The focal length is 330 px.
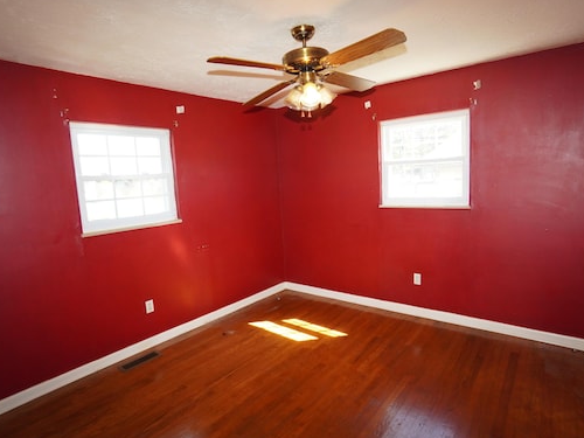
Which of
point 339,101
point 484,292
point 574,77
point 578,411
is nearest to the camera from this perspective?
point 578,411

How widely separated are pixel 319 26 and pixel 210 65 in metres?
1.04

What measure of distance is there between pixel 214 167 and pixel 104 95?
1.25m

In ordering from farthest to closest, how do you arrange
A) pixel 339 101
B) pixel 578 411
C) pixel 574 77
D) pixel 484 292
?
pixel 339 101
pixel 484 292
pixel 574 77
pixel 578 411

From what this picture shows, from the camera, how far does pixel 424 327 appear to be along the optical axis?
3.28m

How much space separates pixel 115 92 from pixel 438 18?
2.65 m

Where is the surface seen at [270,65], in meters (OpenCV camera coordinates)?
(-0.11, -0.82, 1.76)

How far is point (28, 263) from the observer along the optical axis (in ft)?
8.32

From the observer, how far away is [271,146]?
4403 millimetres

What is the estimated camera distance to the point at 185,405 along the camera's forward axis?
7.79 ft

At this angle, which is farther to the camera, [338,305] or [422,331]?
[338,305]

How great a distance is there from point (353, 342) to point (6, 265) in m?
2.82

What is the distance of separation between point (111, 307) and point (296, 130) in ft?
9.34

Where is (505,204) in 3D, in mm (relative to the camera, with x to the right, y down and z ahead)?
(1917, -127, 2903)

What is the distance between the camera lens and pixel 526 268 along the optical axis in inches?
112

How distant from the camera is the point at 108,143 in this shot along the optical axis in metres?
3.00

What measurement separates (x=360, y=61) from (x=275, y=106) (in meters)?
1.84

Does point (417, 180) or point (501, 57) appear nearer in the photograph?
point (501, 57)

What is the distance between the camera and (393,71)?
10.0ft

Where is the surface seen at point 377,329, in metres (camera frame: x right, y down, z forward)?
(0.87, 1.11, 3.30)

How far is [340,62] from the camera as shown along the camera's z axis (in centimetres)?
180

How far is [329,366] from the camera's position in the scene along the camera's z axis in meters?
2.74

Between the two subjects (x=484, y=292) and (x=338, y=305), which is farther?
(x=338, y=305)
